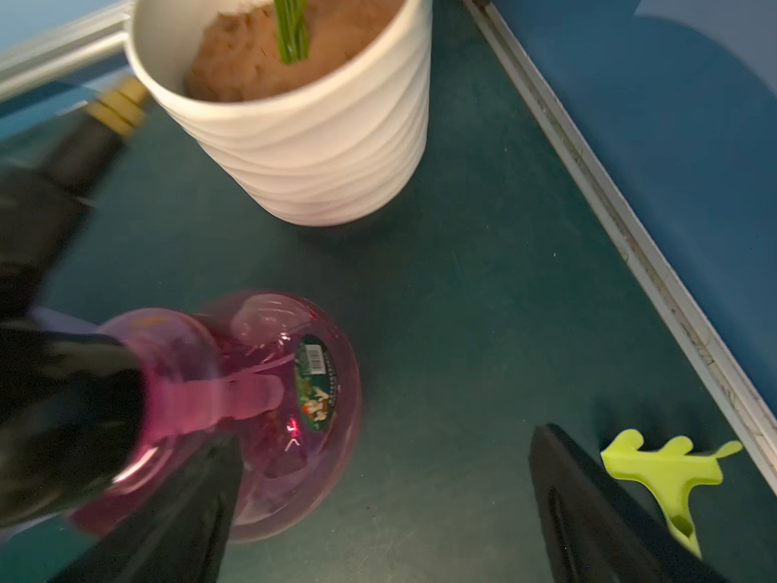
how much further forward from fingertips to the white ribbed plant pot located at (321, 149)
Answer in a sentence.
To be level with the white ribbed plant pot located at (321, 149), the gripper must still advance 158 mm.
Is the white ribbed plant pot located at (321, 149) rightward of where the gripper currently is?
nope
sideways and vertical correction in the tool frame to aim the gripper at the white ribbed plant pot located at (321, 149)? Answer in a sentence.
Aligning the claw with the white ribbed plant pot located at (321, 149) in the tool frame takes 33 mm left and 52 mm up.
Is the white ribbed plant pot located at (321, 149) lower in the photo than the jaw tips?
Nope.
